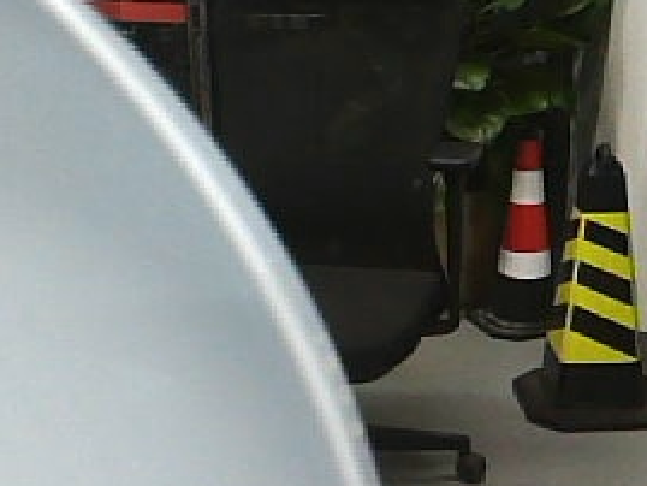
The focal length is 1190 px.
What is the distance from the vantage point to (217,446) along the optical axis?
16.5cm

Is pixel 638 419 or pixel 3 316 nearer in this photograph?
pixel 3 316

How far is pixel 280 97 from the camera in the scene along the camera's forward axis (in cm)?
232.4

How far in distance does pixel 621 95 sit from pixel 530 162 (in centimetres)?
26.8

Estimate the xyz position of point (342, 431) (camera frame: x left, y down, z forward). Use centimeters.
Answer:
(-0.2, 1.7, 11.2)

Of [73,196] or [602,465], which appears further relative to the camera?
[602,465]

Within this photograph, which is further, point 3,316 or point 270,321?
point 3,316

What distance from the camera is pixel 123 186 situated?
0.145 m

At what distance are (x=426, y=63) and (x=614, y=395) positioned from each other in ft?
2.927

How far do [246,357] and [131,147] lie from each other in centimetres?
2.8

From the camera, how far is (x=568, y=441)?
2573 mm

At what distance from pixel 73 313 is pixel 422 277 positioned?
6.837 feet

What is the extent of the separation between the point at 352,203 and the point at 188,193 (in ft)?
7.192

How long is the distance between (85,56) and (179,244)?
0.98 inches

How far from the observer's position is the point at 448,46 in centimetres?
226.3

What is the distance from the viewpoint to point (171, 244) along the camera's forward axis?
143mm

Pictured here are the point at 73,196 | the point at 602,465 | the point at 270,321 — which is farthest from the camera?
the point at 602,465

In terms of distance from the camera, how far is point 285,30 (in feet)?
7.605

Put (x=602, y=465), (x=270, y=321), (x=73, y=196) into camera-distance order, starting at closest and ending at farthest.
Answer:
(x=270, y=321) < (x=73, y=196) < (x=602, y=465)

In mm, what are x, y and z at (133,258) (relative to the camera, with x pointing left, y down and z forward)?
(23, 2, 156)

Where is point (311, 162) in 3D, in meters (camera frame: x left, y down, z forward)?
(0.020, -0.151, 2.325)

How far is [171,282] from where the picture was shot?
0.151 m

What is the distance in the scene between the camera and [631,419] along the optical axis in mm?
2631
